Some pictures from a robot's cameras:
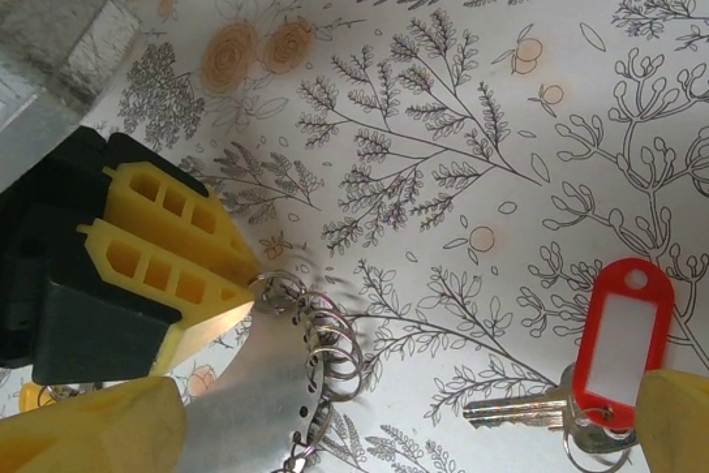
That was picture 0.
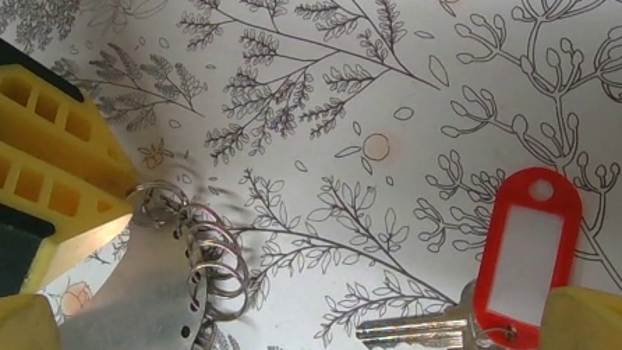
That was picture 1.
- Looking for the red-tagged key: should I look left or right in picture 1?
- Right.
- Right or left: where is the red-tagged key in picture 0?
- Right.
